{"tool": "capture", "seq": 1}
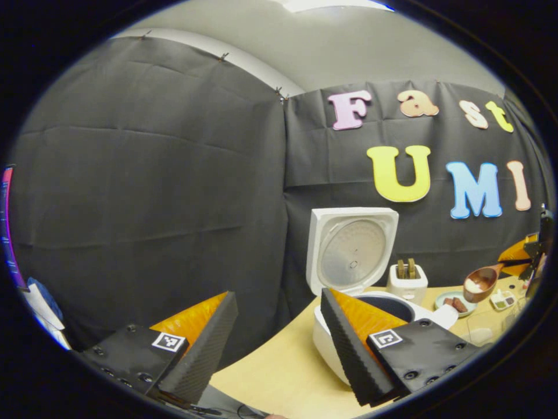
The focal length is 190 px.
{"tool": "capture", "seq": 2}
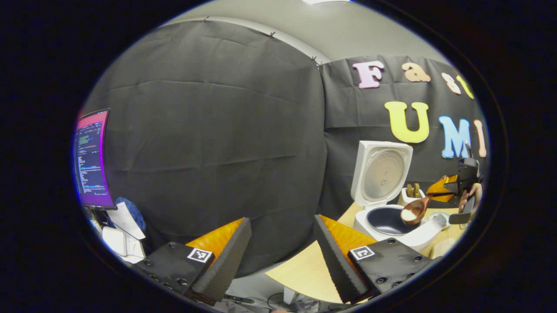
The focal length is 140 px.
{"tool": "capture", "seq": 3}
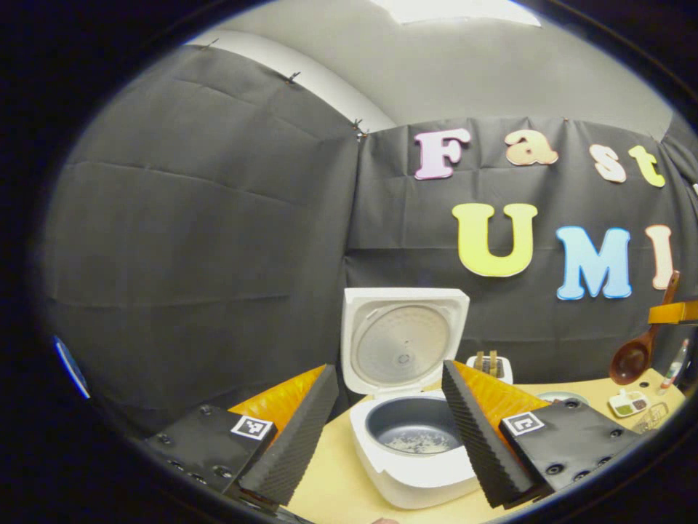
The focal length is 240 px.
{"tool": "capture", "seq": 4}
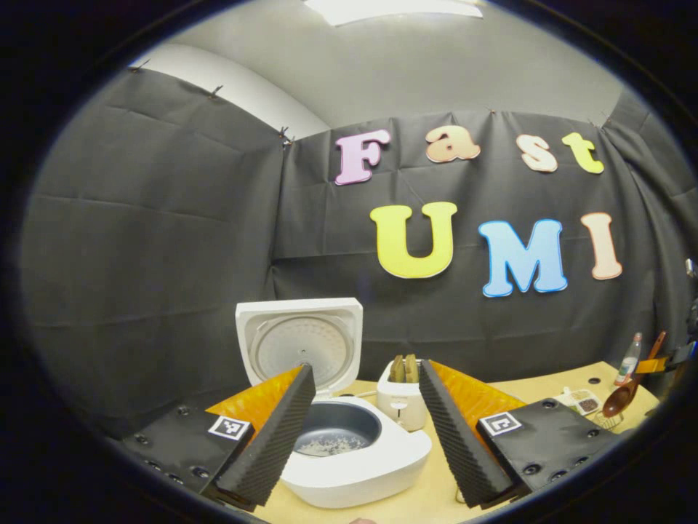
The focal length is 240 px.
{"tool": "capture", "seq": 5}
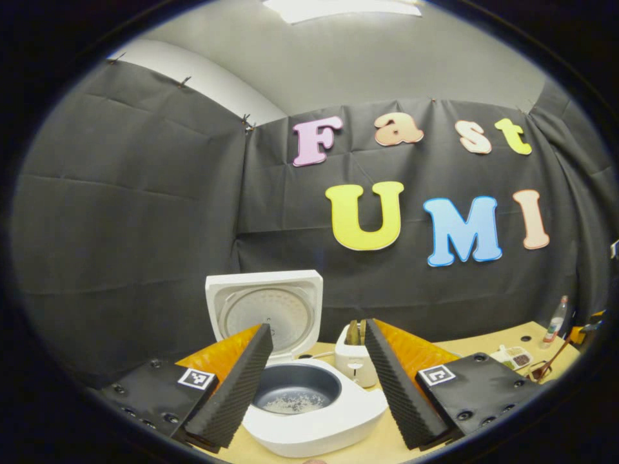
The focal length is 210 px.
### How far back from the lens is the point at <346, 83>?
200.3 cm

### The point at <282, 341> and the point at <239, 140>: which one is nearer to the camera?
the point at <282, 341>

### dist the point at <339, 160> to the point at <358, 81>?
207.6 cm

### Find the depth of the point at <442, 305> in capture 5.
68.0 cm

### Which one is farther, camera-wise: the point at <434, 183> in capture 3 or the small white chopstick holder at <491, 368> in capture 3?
the point at <434, 183> in capture 3

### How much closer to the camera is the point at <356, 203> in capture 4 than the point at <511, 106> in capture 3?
55.3 cm

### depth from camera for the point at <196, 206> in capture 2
50.3 cm

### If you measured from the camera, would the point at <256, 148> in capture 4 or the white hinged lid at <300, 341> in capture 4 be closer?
the white hinged lid at <300, 341> in capture 4

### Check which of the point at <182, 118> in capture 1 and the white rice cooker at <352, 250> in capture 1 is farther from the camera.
the point at <182, 118> in capture 1

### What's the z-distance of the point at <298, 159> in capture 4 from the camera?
126.4 cm

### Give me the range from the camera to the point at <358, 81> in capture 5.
191.3 cm

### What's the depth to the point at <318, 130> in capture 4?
272.9 cm

